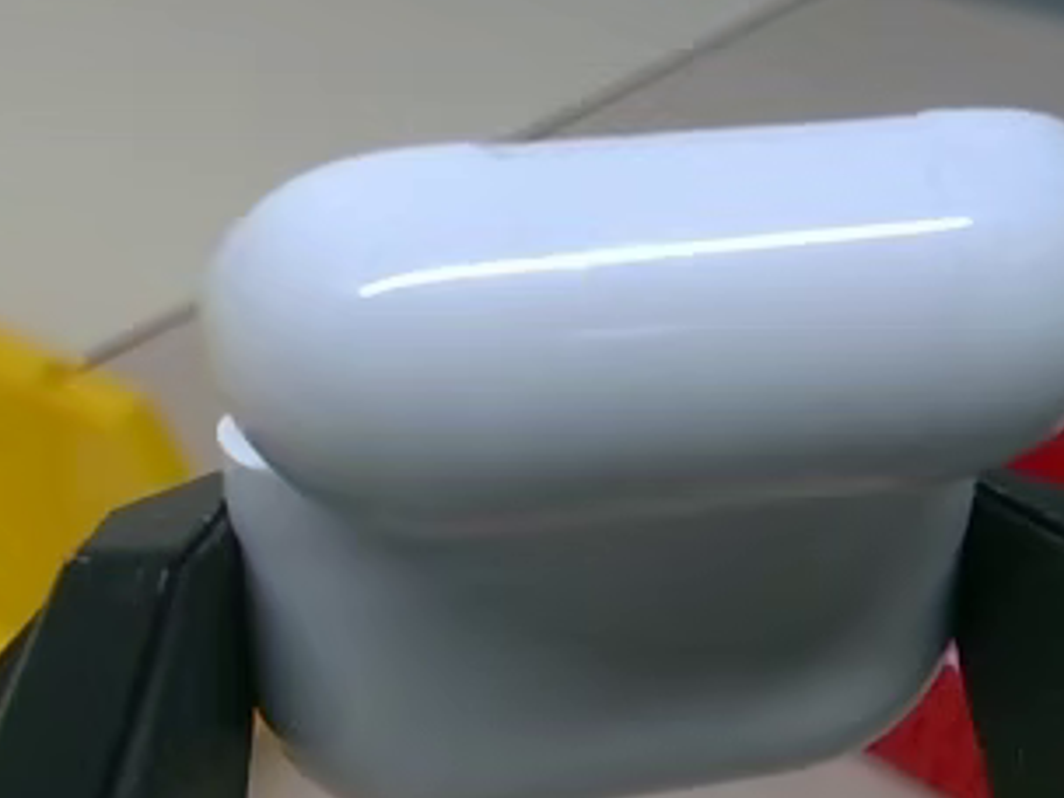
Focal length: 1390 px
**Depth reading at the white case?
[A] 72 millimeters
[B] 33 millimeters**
[A]

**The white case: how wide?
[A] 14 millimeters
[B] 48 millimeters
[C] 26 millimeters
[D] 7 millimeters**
[B]

